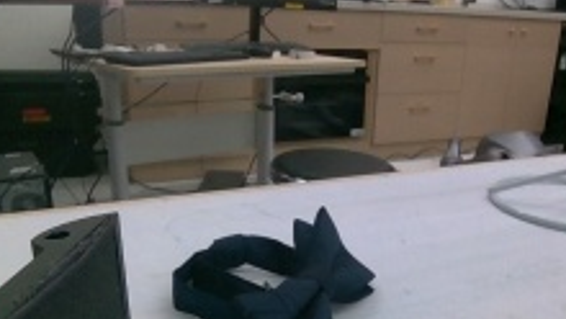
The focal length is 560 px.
point [99, 117] z-depth: 2.67 m
farther from viewpoint point [495, 119] vs point [212, 68]: point [495, 119]
Euclidean point [495, 119]–point [466, 124]: 0.21 m
3D distance between point [50, 11] and point [212, 68]: 1.84 m
point [466, 124] range from camera: 3.33 m
camera-to-point [515, 68] distance: 3.37 m
